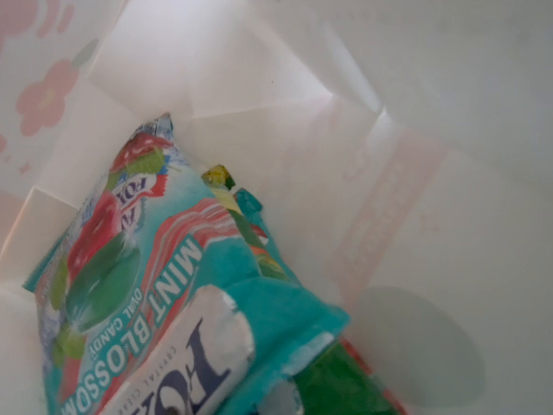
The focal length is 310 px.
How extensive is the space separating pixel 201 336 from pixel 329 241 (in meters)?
0.110

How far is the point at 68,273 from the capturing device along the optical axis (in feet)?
0.445

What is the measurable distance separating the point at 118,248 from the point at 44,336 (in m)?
0.068

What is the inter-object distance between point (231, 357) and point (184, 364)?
16mm

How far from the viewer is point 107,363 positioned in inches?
4.04

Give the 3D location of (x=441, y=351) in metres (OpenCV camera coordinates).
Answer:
(0.069, 0.060, 0.152)

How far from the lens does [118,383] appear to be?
9.7 centimetres

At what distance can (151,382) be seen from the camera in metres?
0.082

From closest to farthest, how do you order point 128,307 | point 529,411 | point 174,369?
point 174,369, point 128,307, point 529,411

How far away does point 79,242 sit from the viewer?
0.139 m

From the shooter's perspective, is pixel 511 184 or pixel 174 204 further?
pixel 511 184

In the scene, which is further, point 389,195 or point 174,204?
point 389,195

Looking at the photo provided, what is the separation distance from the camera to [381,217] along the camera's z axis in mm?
171

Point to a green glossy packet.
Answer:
(350, 403)

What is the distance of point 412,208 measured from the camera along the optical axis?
0.548ft

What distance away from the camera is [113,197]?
0.139 m

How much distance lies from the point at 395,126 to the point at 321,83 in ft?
0.155

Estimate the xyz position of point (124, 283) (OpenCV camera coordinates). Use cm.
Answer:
(-6.0, 2.8, 11.2)
